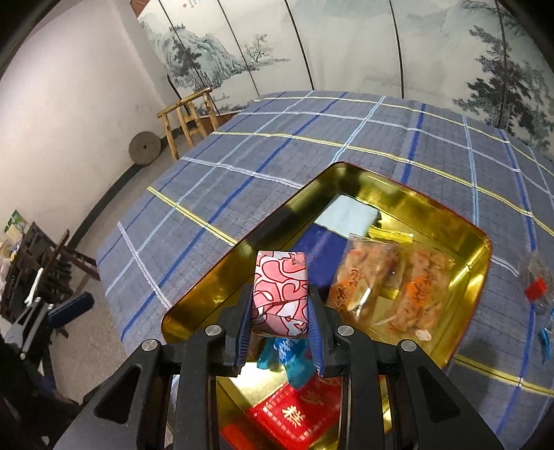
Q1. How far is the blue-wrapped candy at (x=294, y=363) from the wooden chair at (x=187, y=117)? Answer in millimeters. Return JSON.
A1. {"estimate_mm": 1414}

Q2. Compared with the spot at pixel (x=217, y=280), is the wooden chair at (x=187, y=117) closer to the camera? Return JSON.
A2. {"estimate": false}

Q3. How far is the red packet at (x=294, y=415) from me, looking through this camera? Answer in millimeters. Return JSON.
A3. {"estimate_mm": 112}

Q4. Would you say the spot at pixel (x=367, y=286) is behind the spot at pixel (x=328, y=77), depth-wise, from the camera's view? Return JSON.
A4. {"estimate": false}

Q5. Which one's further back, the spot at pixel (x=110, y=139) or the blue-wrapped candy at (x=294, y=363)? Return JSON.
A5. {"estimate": "spot at pixel (x=110, y=139)"}

